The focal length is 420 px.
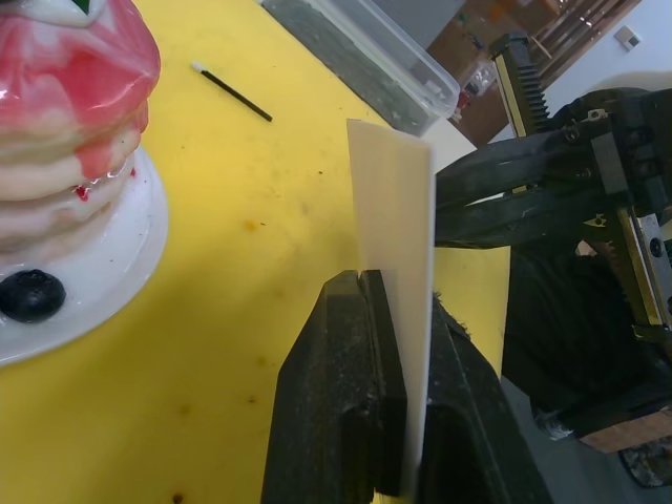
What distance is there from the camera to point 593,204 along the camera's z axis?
0.419 ft

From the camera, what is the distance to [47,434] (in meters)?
0.10

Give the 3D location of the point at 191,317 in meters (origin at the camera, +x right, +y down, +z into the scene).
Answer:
(-0.052, 0.023, 0.146)

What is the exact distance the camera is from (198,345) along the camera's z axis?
14.1cm

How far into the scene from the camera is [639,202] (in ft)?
0.41

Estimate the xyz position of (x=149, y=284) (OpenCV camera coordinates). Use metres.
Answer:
(-0.067, 0.011, 0.145)

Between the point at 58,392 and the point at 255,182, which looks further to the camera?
the point at 255,182

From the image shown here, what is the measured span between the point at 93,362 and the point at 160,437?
29 millimetres

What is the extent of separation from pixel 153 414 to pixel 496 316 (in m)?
0.23

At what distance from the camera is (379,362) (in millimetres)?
63

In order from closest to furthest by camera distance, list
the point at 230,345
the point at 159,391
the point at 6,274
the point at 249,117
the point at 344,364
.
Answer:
the point at 344,364 → the point at 6,274 → the point at 159,391 → the point at 230,345 → the point at 249,117

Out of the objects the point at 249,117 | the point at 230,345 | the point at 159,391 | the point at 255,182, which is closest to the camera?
the point at 159,391

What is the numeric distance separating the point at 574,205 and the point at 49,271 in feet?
0.51

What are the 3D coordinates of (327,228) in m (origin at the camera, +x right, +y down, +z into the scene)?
(-0.007, -0.013, 0.225)

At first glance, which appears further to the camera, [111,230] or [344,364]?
[111,230]

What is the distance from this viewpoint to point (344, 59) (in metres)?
0.37

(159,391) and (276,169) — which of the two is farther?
(276,169)

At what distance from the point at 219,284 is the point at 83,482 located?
0.08 meters

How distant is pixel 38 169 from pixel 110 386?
0.206 feet

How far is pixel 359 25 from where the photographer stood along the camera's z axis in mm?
460

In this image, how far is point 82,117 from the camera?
0.302 ft

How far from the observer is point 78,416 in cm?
10.9

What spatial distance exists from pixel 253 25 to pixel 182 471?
13.17 inches
